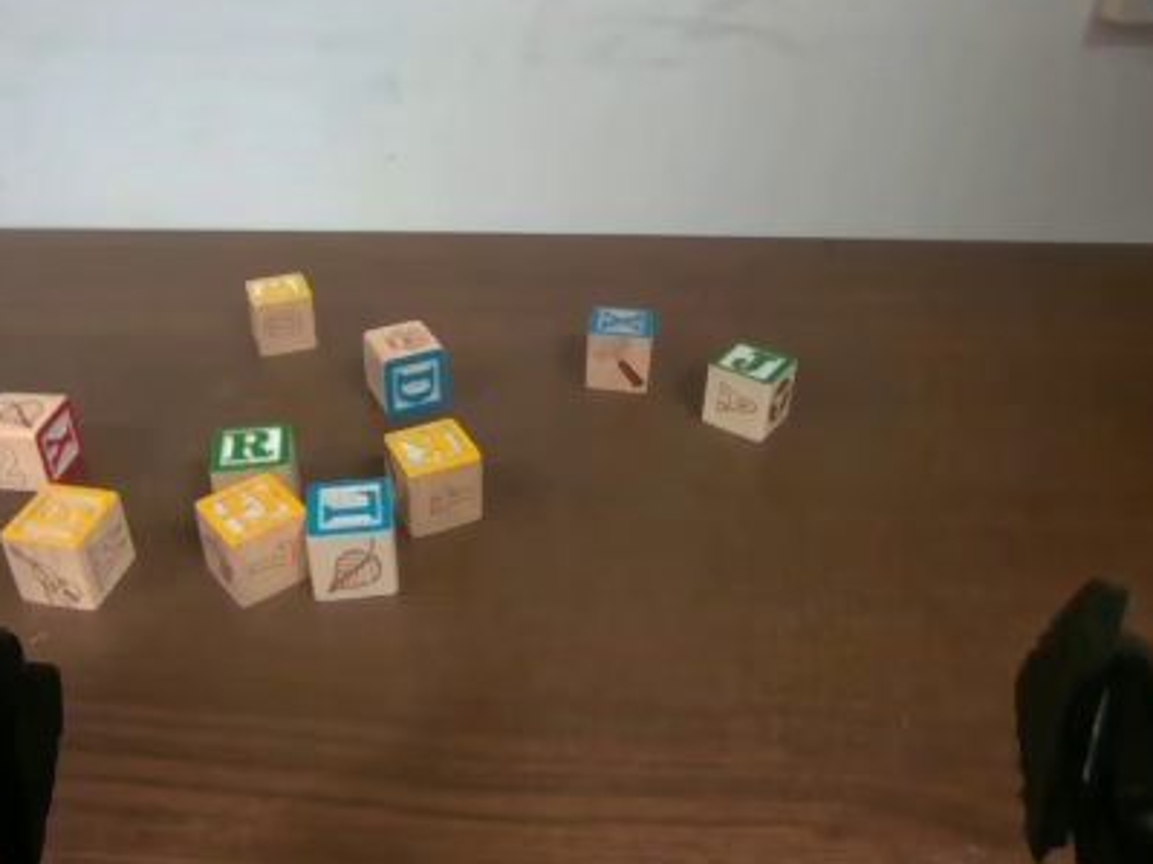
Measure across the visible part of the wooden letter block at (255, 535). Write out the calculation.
Actual size ≈ 4.1 cm
Edges: (234, 487), (279, 590)
Apparent size = sqrt((279 - 234)^2 + (590 - 487)^2) = 112 px
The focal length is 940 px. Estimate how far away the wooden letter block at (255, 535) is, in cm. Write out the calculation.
Distance from the camera = focal length * actual size / apparent size = 940 * 4.1 / 112 = 34.4 cm
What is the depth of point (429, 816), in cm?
26.6
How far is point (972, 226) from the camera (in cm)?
63.2
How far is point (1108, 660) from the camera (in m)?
0.081
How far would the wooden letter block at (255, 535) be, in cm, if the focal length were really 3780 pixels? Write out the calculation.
Distance from the camera = focal length * actual size / apparent size = 3780 * 4.1 / 112 = 138.4 cm
